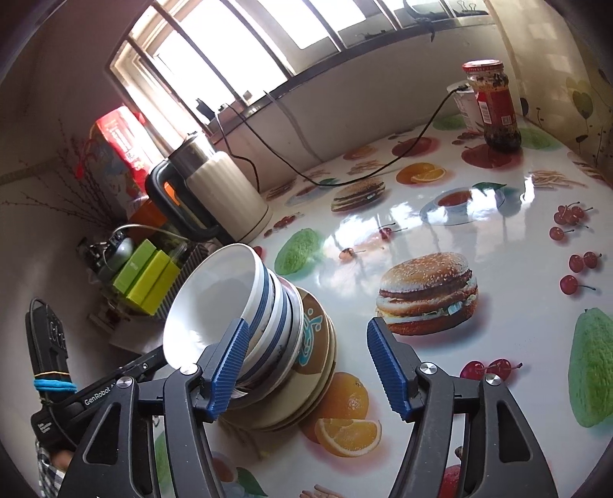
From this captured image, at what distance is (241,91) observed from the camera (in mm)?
463

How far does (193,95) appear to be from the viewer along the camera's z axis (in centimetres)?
48.9

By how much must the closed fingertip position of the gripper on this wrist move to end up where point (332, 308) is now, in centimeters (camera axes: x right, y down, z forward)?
(2.6, 1.2, 10.7)

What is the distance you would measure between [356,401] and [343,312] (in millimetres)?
90

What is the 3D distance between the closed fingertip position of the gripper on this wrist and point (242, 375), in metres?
0.06

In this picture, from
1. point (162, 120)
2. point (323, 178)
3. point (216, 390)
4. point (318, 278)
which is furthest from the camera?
point (162, 120)

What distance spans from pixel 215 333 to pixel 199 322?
2.2 cm

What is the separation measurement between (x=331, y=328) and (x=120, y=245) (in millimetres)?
569

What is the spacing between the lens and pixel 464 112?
0.28 m

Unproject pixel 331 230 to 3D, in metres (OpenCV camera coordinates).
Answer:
(0.035, -0.042, 0.328)

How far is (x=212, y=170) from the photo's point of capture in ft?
1.26

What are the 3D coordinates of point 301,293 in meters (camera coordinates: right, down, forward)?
(-0.005, 0.032, 0.224)

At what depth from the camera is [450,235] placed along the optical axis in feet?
0.68

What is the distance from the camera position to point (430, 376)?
6.8 centimetres

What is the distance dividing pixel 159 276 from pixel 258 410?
0.46 m

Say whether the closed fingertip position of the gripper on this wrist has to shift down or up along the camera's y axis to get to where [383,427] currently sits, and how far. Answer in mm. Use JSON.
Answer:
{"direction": "down", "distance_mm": 83}

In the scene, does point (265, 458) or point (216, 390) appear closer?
point (216, 390)

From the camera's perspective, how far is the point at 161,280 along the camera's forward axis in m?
0.49

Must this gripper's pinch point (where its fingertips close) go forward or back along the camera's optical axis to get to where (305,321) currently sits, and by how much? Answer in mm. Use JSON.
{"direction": "forward", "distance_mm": 75}

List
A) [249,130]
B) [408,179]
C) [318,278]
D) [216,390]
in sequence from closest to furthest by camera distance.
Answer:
[216,390], [318,278], [408,179], [249,130]

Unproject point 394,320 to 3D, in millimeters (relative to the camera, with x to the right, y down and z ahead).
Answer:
(75, 52, 187)

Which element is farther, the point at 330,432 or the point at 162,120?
the point at 162,120

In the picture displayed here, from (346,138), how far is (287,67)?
230mm

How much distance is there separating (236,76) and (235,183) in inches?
12.28

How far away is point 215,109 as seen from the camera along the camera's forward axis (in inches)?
20.38

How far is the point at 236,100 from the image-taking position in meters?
0.48

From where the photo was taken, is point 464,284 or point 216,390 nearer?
point 216,390
